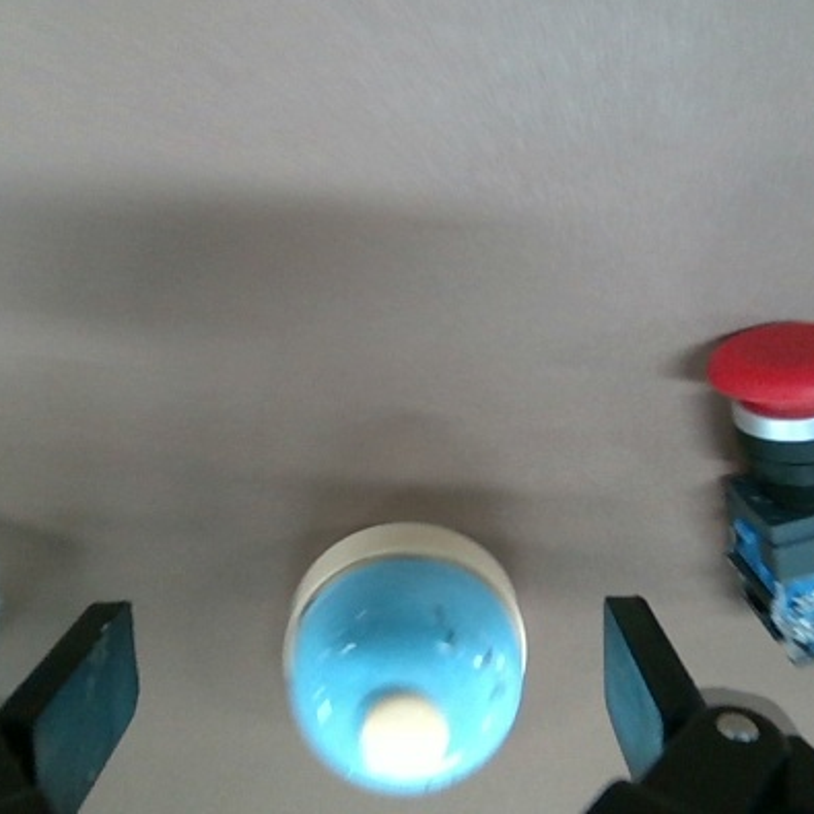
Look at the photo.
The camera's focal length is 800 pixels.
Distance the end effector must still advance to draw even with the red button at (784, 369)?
0.021 meters
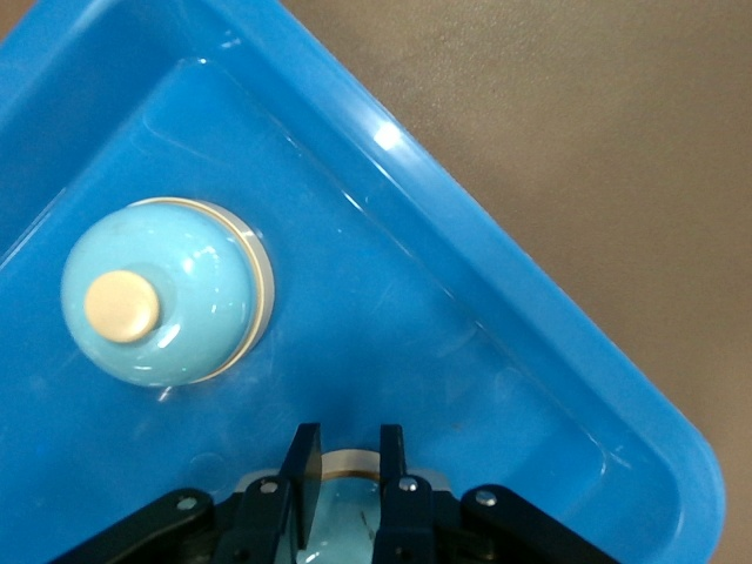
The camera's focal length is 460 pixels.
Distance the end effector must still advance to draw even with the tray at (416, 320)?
0.010 meters
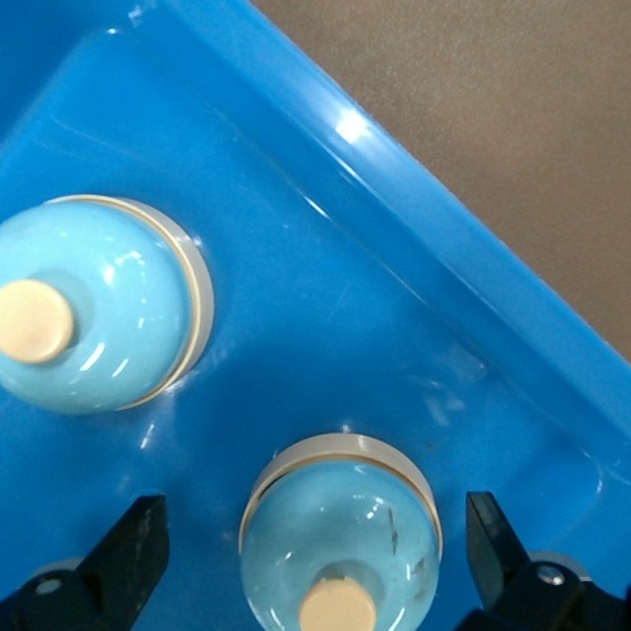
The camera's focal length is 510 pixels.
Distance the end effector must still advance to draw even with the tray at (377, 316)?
0.006 meters
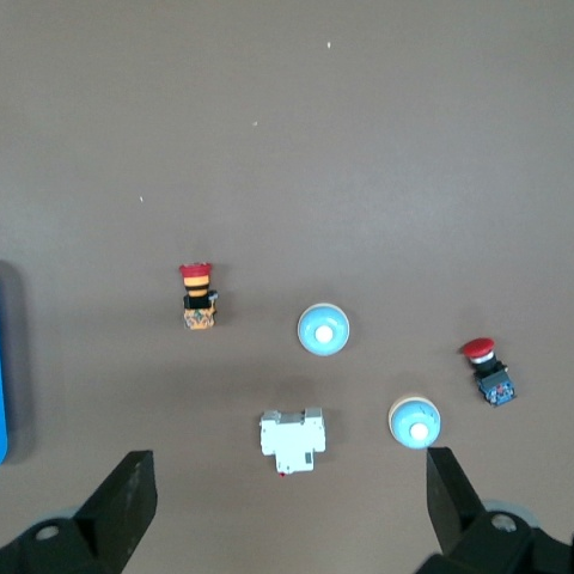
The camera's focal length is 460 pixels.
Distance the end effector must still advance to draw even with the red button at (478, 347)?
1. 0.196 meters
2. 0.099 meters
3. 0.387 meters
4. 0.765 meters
3. 0.387 meters
